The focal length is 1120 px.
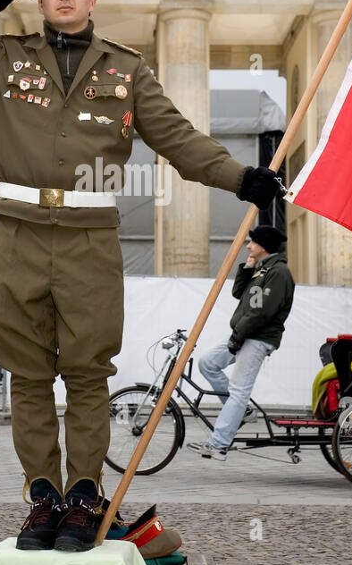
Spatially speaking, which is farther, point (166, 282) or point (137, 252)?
point (137, 252)

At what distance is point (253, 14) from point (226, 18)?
0.93 meters

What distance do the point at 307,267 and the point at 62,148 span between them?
1002 inches

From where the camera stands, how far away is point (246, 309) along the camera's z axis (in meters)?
7.99

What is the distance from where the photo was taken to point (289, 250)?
1261 inches

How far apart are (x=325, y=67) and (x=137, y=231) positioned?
1195 inches

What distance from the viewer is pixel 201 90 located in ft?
89.7

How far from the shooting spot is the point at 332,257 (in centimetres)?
2666

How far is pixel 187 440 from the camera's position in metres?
11.4

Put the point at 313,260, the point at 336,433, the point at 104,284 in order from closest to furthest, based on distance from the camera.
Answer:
the point at 104,284, the point at 336,433, the point at 313,260

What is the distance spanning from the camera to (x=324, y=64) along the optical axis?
3.71m

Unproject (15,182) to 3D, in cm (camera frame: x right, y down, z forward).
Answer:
(-52, -32, 358)

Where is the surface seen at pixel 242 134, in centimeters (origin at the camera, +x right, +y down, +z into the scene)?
(205, -455, 3444)

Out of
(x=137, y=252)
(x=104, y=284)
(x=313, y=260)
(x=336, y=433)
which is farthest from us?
(x=137, y=252)

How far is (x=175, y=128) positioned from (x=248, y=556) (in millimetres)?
2018

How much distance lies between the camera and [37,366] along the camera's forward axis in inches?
141

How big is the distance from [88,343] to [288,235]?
29056 mm

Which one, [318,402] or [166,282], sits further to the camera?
[166,282]

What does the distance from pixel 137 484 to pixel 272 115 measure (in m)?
28.3

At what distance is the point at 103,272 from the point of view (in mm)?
3576

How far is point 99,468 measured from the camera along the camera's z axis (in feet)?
11.9

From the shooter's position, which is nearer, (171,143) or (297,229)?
(171,143)

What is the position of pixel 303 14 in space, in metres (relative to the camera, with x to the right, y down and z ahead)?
(3.25, -6.82, 28.49)
